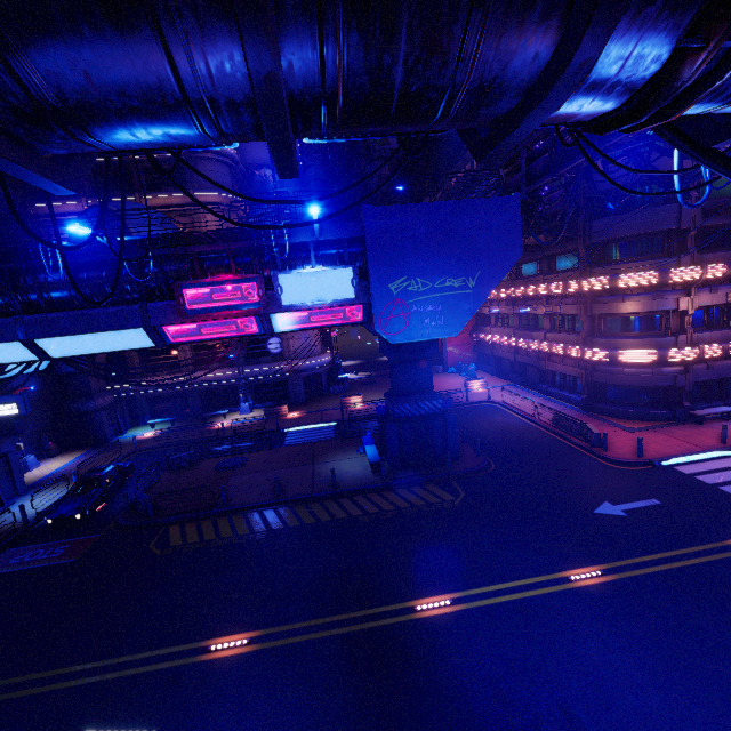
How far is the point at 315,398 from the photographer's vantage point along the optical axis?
39719mm

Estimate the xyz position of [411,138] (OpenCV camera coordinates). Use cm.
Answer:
(260, -1274, 2053)

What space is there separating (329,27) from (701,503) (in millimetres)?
20583

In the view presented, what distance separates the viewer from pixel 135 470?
25.3 meters

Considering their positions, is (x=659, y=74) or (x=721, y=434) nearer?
(x=659, y=74)

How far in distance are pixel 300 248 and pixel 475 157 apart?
14.9 m

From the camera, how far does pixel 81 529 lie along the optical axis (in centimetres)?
1823

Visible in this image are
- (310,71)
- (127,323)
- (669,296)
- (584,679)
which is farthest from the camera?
(669,296)

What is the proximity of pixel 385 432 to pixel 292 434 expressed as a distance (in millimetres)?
10978

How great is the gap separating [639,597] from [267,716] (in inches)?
426

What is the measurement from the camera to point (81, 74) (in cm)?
173

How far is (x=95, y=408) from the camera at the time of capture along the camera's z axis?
1248 inches

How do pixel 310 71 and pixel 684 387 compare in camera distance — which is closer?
pixel 310 71

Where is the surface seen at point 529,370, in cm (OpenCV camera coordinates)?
(1558, 49, 3475)

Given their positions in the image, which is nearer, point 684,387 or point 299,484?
point 299,484

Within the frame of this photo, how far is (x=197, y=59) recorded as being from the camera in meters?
1.75

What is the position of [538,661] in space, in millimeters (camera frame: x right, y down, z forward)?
(4427, 7584, 9352)

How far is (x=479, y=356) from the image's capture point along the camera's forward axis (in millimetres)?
45812

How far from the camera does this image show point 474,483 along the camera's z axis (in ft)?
60.7

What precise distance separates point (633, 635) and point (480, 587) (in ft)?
13.2

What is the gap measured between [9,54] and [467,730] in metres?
12.0

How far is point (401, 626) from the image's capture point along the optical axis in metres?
10.8

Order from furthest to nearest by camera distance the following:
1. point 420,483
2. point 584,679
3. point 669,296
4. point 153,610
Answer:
point 669,296
point 420,483
point 153,610
point 584,679
